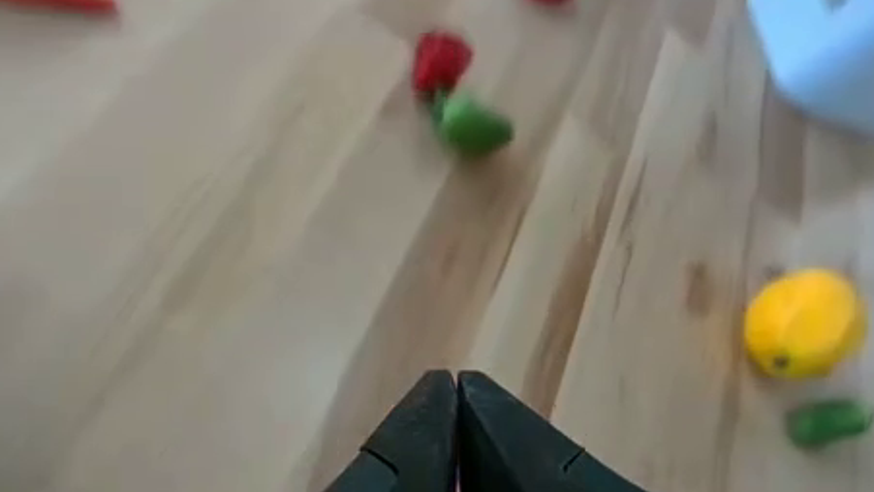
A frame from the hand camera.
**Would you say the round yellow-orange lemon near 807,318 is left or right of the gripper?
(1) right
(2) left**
(1) right

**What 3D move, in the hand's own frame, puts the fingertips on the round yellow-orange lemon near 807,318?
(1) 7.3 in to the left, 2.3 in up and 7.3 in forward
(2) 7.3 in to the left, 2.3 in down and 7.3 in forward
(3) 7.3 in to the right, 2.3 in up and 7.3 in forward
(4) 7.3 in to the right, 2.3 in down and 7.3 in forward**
(4) 7.3 in to the right, 2.3 in down and 7.3 in forward

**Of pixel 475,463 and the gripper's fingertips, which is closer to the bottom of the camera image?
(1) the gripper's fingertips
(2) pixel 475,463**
(2) pixel 475,463

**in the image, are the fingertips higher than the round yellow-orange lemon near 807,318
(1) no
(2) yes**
(1) no

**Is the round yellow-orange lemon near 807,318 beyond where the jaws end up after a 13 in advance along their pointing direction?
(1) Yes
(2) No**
(2) No

